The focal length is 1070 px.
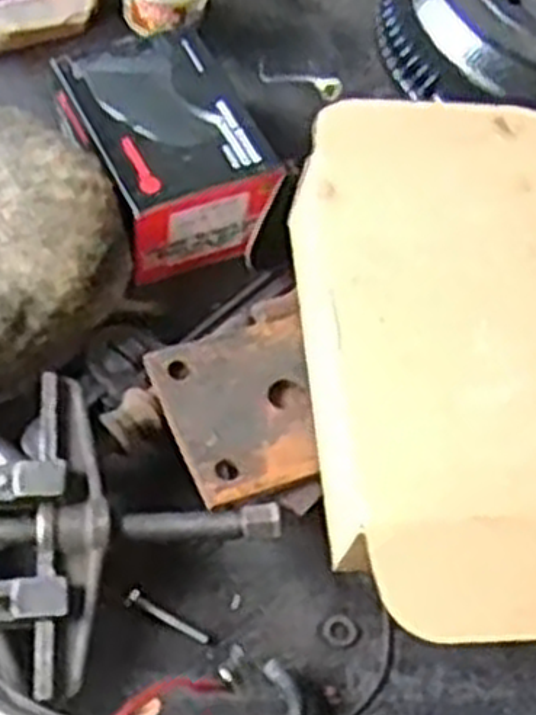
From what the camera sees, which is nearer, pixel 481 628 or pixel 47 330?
pixel 481 628

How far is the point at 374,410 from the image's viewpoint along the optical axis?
2.081 ft

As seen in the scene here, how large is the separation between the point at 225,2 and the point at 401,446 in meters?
0.547

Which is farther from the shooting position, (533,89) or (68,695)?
(533,89)

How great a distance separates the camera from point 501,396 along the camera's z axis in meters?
0.652

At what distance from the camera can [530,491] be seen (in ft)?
2.043

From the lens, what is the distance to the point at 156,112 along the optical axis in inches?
32.34

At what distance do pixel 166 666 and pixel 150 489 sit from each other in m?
0.132

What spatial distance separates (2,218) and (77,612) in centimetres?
27.7

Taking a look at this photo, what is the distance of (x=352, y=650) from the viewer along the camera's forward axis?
68.2cm

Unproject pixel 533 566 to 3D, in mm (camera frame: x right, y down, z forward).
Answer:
(151, 119, 604)

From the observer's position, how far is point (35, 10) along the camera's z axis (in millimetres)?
931

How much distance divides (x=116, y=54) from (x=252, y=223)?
175 mm

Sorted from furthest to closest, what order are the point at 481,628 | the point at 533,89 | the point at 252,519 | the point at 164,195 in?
1. the point at 533,89
2. the point at 164,195
3. the point at 252,519
4. the point at 481,628

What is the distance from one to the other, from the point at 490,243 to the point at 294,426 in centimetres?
17.5

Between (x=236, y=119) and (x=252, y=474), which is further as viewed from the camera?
(x=236, y=119)

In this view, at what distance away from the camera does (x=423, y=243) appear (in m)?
0.699

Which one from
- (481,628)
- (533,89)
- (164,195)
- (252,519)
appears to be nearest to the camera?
(481,628)

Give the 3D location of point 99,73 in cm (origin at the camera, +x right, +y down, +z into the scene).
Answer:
(-12.9, -21.6, 83.2)

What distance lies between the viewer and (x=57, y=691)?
62.1 cm

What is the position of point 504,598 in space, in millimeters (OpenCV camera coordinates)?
(133, 135, 593)

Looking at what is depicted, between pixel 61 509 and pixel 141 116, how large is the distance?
318 mm

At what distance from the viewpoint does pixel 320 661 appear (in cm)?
67.5
